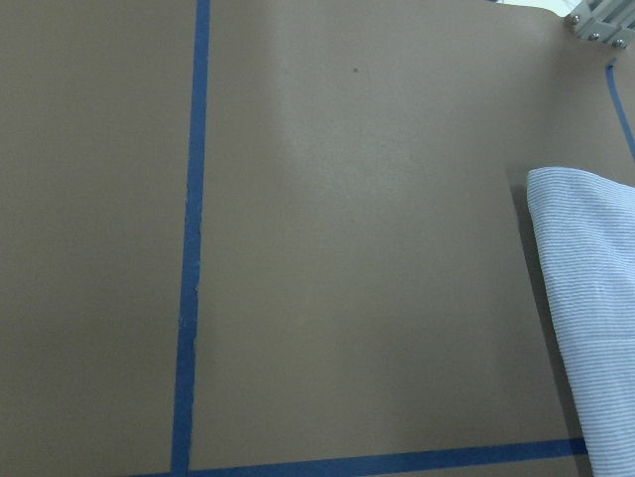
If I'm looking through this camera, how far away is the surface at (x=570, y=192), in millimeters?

Its depth is about 363mm.

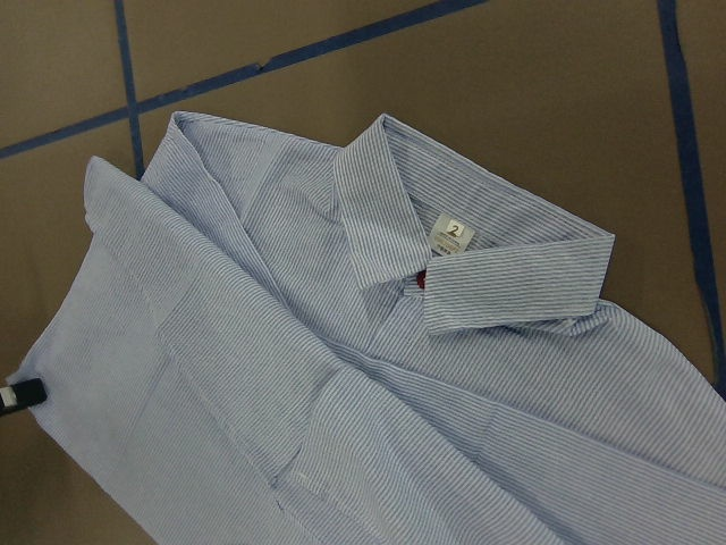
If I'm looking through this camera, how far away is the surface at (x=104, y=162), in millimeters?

Its depth is about 431mm.

